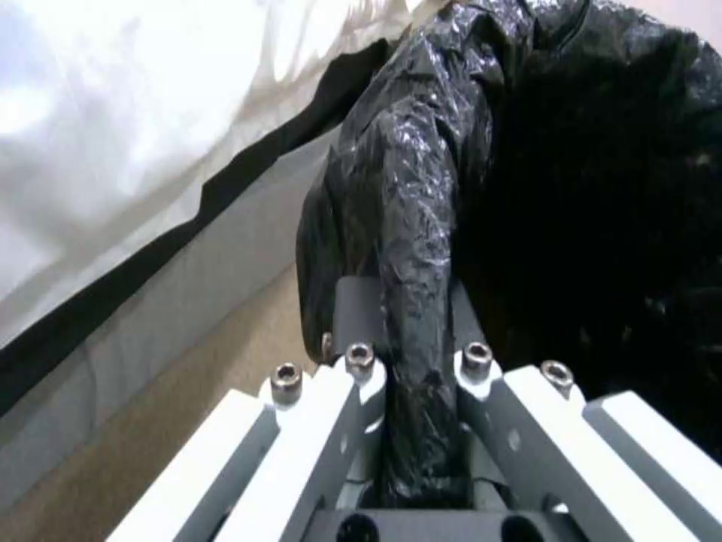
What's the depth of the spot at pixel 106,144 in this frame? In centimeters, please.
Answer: 21.3 cm.
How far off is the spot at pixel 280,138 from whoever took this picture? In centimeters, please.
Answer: 60.9 cm.
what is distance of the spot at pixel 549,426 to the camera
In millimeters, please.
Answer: 69 mm.
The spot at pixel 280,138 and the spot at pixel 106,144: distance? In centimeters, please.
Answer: 41.1 cm.
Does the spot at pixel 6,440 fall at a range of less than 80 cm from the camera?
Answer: Yes.
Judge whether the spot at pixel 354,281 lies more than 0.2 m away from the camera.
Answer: No.
